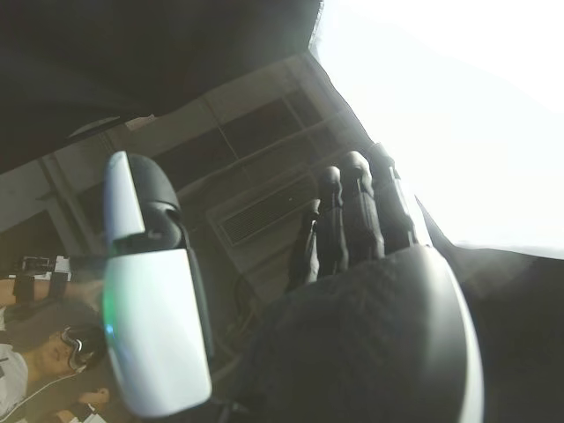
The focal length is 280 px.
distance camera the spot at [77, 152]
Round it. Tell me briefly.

The distance between the lens and the spot at [77, 152] is 1.13 metres.

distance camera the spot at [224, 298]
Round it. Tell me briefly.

The distance between the lens and the spot at [224, 298] is 1.19 metres.

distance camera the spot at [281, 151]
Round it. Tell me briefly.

The distance between the lens and the spot at [281, 151] is 1.28 metres.

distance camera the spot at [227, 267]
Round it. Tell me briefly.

The distance between the lens and the spot at [227, 267] is 1.20 metres.

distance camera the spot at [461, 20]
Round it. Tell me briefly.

The distance between the lens and the spot at [461, 20] is 0.26 metres.

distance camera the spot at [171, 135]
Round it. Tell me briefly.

The distance between the lens and the spot at [171, 135] is 1.20 metres.

